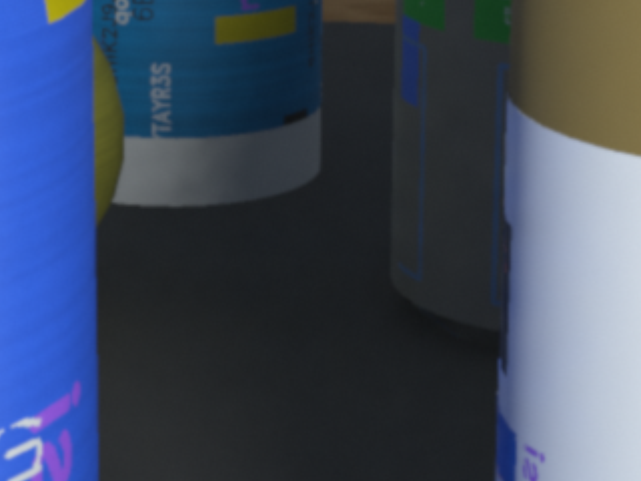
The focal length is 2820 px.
For this image, determine the depth of the spot at 631,207. Report lengths in centimetres.
The spot at 631,207 sits about 26.7 centimetres away.
How far into the scene is the spot at 327,43, counting from the camera? Report lengths in centimetres.
Maybe 75.5 centimetres.
Tell me the distance from the viewpoint to the spot at 203,343. Report lengths in centimetres.
Approximately 52.1 centimetres.
Tell me the distance from the viewpoint to the spot at 263,387. Report lengths in centimetres.
Somewhere near 49.9 centimetres.
Which one is deeper in the image, the spot at 291,215 or the spot at 55,101?
Probably the spot at 291,215.
From the camera, how far is the spot at 553,251? Report lengths in centimetres.
Roughly 27.7 centimetres.
Roughly how far is the spot at 631,207 from the spot at 203,343 in the actual scene? Report lengths in centimetres.
I'd say 26.0 centimetres.
